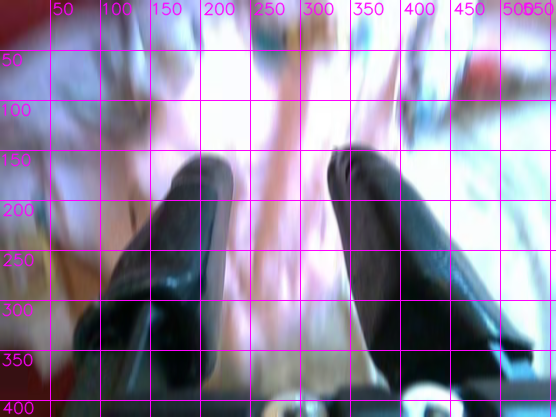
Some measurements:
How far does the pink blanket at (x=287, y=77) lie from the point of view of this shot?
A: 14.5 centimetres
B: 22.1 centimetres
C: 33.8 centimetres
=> C
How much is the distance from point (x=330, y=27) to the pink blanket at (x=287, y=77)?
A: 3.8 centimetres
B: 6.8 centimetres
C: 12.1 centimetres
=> B
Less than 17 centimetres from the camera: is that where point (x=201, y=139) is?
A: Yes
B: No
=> B
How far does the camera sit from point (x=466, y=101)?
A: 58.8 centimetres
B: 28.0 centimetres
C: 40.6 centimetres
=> C
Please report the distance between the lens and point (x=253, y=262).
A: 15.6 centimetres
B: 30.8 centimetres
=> B
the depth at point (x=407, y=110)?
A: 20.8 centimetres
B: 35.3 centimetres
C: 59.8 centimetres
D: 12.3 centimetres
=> B
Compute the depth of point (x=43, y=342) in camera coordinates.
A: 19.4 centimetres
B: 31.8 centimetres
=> B
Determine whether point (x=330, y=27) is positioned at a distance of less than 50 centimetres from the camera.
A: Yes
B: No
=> A
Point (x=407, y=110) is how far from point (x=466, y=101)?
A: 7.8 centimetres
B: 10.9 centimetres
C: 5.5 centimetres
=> B
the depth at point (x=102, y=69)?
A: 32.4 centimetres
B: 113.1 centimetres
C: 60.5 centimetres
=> A
